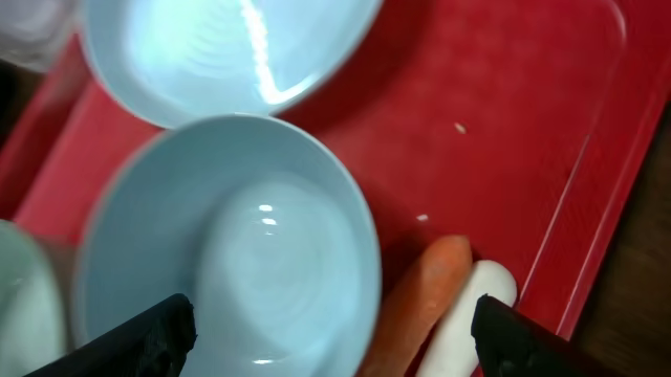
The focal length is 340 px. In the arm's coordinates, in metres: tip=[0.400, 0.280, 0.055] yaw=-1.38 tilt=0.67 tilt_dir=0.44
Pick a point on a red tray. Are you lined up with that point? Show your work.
Red tray: at (485, 111)
Going straight down, the gripper lands at: (357, 295)
Error right in the image: about 0.061 m
Error up in the image: about 0.083 m
Image right, in the arm's axes = (cos(yaw), sin(yaw)) = (cos(-1.38), sin(-1.38)) = (0.190, -0.982)
Image up, in the arm's axes = (-sin(yaw), cos(yaw)) = (0.982, 0.190)
Move = error right * image right + error up * image up = 0.061 * (0.190, -0.982) + 0.083 * (0.982, 0.190) = (0.093, -0.044) m
Target = tip + move = (0.400, 0.280) + (0.093, -0.044) = (0.493, 0.236) m
Length of the move = sqrt(0.093^2 + (-0.044)^2) = 0.103 m
Lined up (within 0.02 m)? 0.103 >= 0.02, so no
